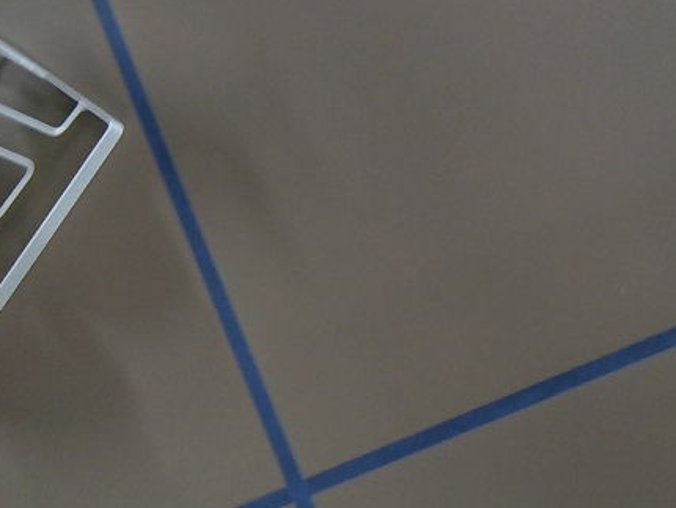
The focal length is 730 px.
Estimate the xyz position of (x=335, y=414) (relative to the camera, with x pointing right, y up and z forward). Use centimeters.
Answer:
(-0.1, -8.9, 40.6)

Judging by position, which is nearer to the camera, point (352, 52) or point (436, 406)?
point (436, 406)

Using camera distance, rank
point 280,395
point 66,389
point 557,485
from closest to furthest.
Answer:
point 557,485 < point 280,395 < point 66,389

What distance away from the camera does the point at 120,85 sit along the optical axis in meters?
0.46

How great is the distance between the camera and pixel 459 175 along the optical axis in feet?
1.34

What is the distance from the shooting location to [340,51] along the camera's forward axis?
0.43 metres

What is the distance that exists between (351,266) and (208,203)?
94mm

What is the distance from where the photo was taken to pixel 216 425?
420 mm

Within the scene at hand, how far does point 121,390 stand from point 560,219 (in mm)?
269

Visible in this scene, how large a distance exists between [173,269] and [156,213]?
1.41 inches

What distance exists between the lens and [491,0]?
1.369 feet

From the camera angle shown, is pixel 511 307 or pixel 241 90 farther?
pixel 241 90

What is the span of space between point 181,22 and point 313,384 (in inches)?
9.14

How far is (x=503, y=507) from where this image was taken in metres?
0.38

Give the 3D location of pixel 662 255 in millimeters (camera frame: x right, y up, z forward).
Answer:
(174, -1, 380)

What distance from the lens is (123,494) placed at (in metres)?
0.43

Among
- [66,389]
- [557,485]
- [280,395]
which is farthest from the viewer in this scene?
[66,389]

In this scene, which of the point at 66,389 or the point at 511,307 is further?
the point at 66,389

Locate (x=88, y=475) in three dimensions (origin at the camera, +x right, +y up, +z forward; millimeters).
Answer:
(-144, -129, 432)

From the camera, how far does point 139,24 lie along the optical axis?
0.46 m

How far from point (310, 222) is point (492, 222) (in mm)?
104

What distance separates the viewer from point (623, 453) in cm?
37.3

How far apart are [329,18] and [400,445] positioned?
25.0 centimetres
